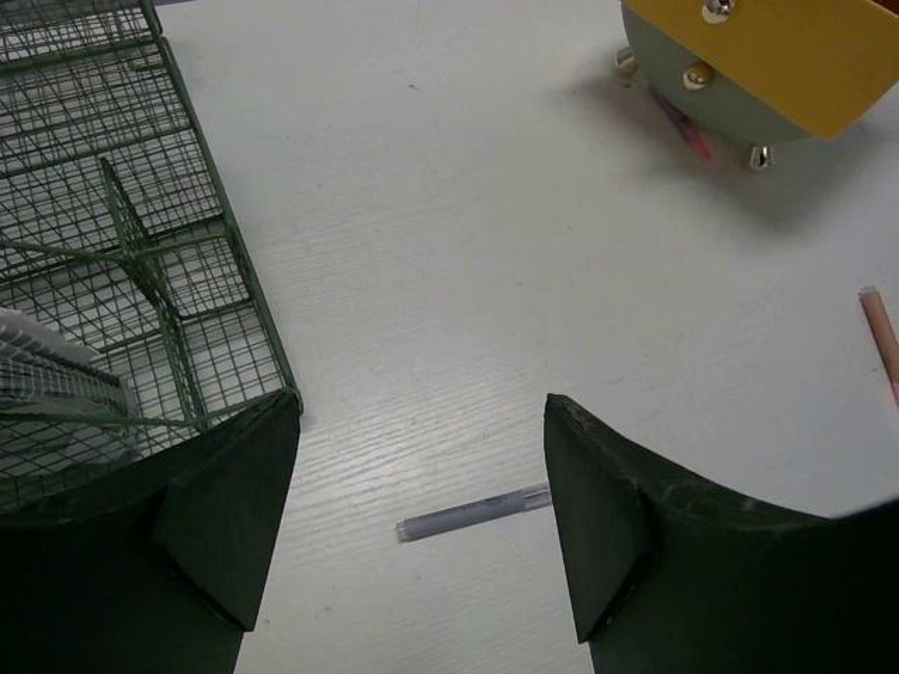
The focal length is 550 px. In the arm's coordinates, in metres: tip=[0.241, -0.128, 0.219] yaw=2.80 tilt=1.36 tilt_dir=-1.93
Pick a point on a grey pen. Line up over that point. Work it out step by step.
Grey pen: at (535, 497)
Spot straight below the gripper: (398, 526)
Offset right in the picture ≈ 0.087 m
Offset up in the picture ≈ 0.019 m
Picture right, in the arm's axes = (cos(yaw), sin(yaw)) = (cos(2.80), sin(2.80)) = (-0.942, 0.335)
Picture up, in the arm's axes = (-sin(yaw), cos(yaw)) = (-0.335, -0.942)
Move = offset right * picture right + offset up * picture up = 0.087 * (-0.942, 0.335) + 0.019 * (-0.335, -0.942) = (-0.088, 0.011) m
New position = tip + move = (0.241, -0.128) + (-0.088, 0.011) = (0.153, -0.117) m
Length of the move = sqrt((-0.088)^2 + 0.011^2) = 0.089 m
Lined up to begin with (within 0.02 m)? 0.089 >= 0.02, so no
